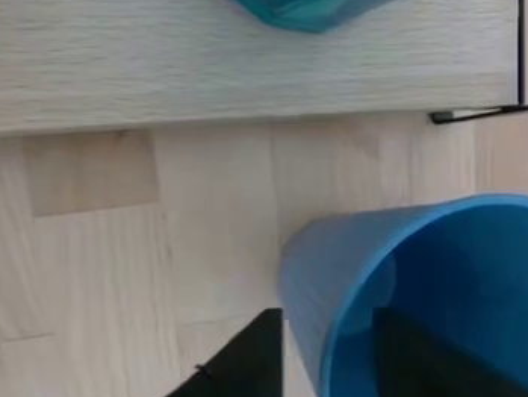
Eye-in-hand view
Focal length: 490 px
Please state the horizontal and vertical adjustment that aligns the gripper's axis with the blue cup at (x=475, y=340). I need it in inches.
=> right by 2.2 inches and down by 1.3 inches
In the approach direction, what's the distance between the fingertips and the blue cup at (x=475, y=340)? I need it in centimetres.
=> around 4.6 centimetres
